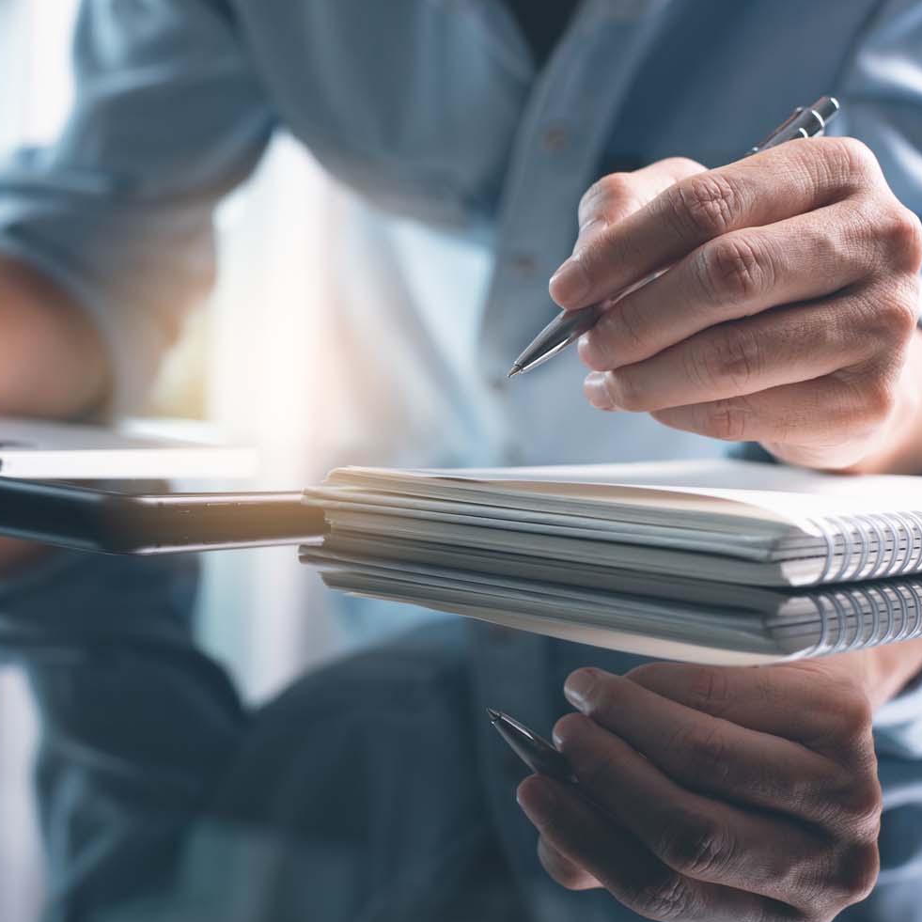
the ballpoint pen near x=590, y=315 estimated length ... 130 mm
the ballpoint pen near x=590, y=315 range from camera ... 549 mm
